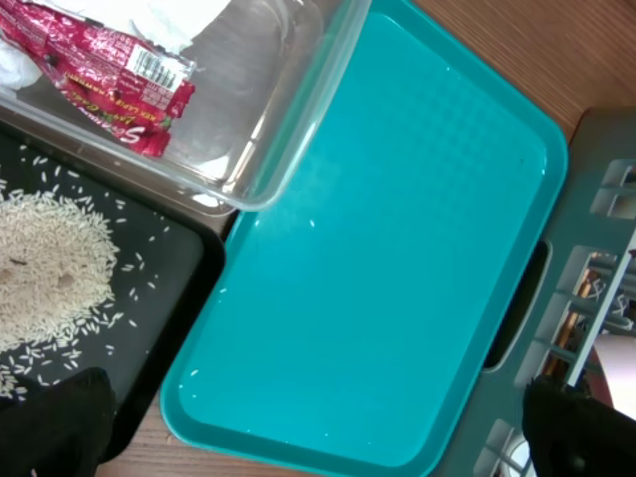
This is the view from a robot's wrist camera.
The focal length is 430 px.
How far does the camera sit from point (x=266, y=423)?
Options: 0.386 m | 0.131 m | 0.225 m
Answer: 0.386 m
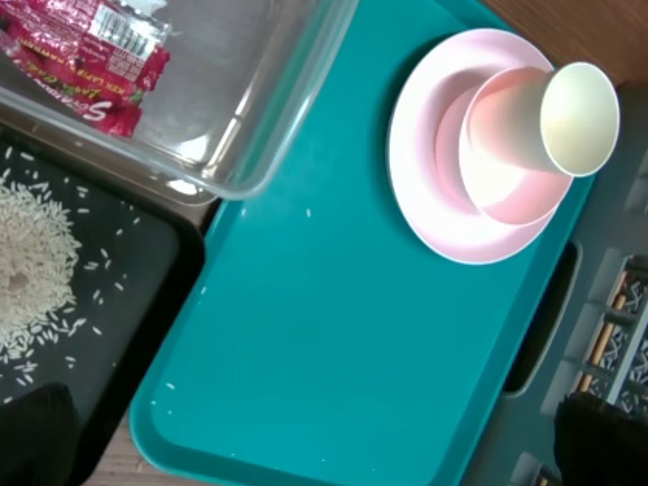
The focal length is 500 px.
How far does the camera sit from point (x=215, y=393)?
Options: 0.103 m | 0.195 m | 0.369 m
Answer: 0.369 m
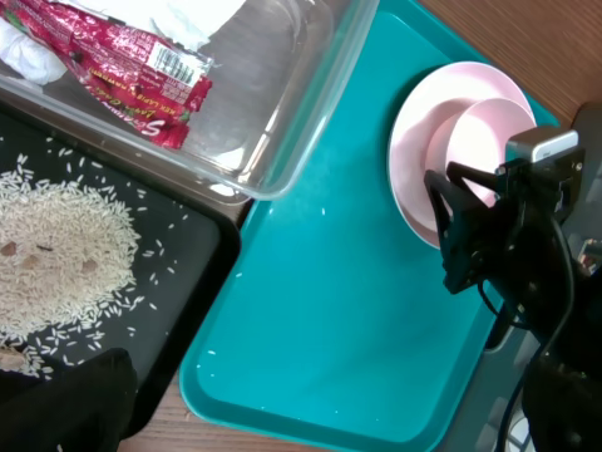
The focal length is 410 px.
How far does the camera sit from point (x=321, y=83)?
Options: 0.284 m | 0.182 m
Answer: 0.284 m
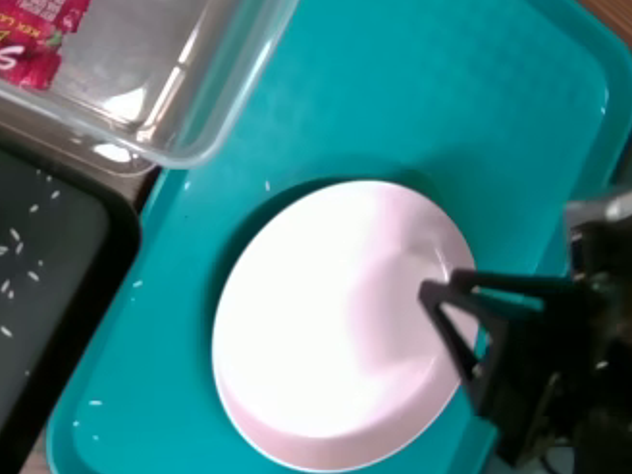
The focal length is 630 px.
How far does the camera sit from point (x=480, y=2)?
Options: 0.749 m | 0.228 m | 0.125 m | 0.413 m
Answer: 0.413 m
